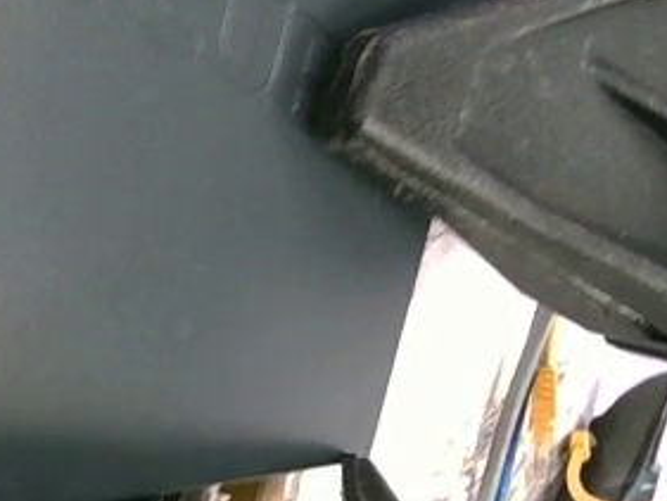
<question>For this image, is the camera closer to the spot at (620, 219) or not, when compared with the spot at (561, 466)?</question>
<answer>Yes</answer>
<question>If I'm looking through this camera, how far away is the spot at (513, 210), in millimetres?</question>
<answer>116 mm</answer>
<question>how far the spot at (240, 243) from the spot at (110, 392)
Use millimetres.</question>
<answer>24 mm</answer>
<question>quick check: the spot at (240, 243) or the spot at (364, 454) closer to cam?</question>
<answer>The spot at (240, 243)</answer>
